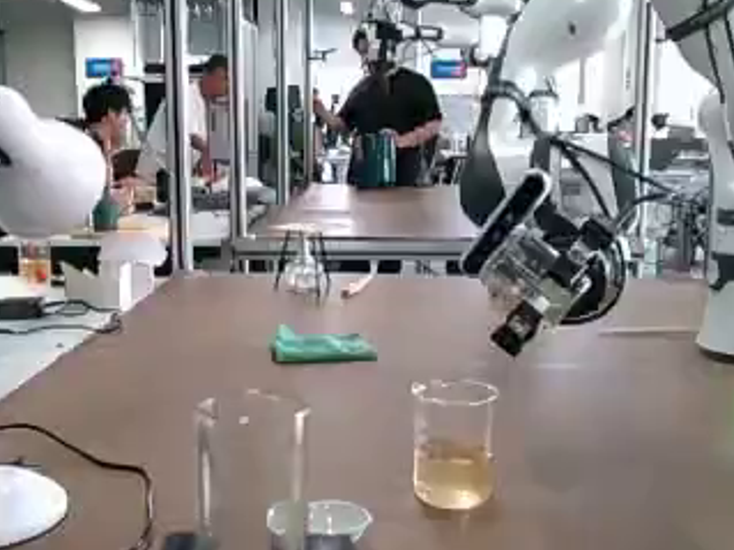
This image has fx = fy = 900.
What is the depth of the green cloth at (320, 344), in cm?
132.7
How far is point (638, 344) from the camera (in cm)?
134.3
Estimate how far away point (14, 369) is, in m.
1.270
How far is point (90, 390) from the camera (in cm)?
112.9
